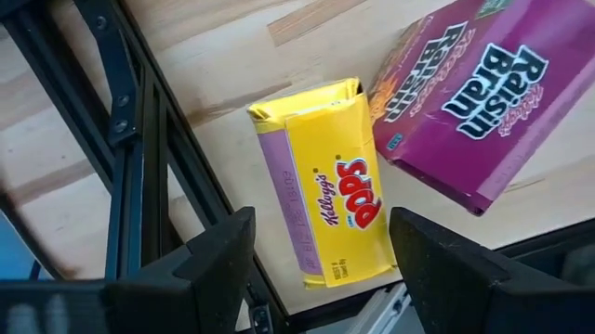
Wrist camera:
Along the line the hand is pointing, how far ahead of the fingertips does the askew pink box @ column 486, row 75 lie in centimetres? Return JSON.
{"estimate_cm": 0.5}
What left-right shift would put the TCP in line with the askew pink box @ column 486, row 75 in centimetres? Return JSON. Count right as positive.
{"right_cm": 5.1}
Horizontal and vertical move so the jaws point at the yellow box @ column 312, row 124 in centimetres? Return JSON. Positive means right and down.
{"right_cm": -0.6, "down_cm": -3.5}
